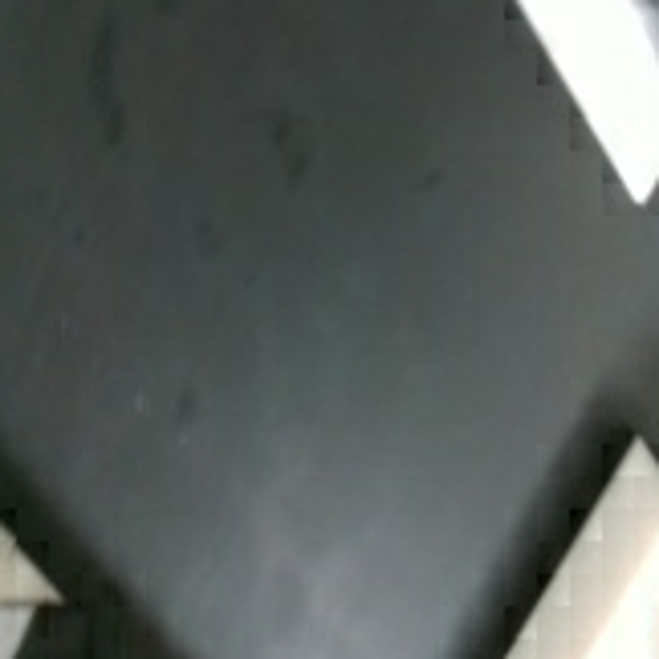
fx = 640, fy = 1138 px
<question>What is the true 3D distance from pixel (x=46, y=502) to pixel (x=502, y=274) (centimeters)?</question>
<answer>Straight line: 15.9 centimeters.</answer>
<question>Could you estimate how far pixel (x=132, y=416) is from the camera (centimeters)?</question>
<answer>That's 21.7 centimeters.</answer>
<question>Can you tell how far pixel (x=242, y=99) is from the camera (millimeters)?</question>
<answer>Around 195 millimeters.</answer>
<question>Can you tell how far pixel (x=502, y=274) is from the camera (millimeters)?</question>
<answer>Approximately 205 millimeters.</answer>
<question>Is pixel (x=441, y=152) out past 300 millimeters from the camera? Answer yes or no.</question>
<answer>No</answer>
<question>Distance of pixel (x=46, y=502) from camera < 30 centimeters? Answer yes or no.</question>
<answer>Yes</answer>
